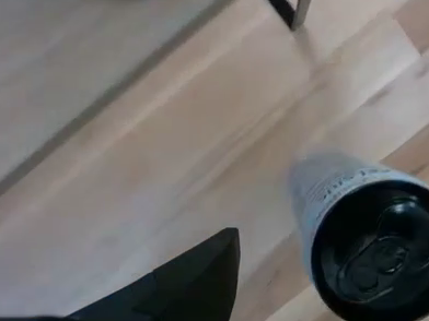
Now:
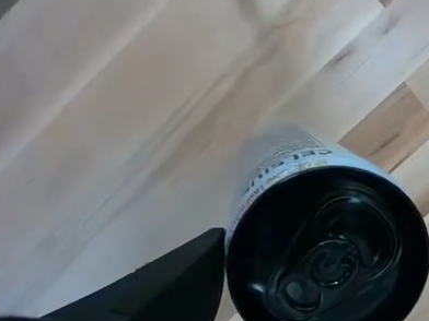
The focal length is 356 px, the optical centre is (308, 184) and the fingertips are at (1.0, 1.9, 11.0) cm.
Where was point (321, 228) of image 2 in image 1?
[382, 226]
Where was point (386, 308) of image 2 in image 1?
[428, 294]
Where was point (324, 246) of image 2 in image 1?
[383, 240]
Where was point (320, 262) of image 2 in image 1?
[379, 253]
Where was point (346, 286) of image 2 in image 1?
[398, 274]
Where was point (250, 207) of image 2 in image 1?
[332, 208]
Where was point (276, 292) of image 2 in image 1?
[345, 276]
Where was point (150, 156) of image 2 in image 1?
[206, 171]
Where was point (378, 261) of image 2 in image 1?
[424, 255]
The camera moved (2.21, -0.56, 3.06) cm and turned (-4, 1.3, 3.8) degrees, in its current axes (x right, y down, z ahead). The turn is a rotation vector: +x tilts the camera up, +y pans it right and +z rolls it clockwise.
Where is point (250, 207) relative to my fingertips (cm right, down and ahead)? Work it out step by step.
In image 1: (332, 208)
Lens distortion: small
With the camera's turn undone = (332, 208) rotated by (4, -1.3, -3.8) degrees = (325, 182)
Shift in x = 325 - 250 = 75 px
Pixels from centre = 325 - 308 = 17 px
Depth = (focal length · move right - pixels from centre · move ahead) / shift = (356 · 2.21 - 17 · 3.06) / 75 = (786.76 - 52.02) / 75 = 734.74 / 75 = 9.8 cm
Right of the camera = (x - centre x) · depth / focal length = (250 - 308) · 9.8 / 356 = -1.6 cm
Down from the camera = (y - centre y) · depth / focal length = (207 - 184) · 9.8 / 356 = 0.6 cm
From the fingertips = (right, down, depth) - fingertips = (-1.6, 0.6, 9.8) - (1.0, 1.9, 11.0) = (-2.6, -1.3, -1.2) cm
Between the fingers? maybe
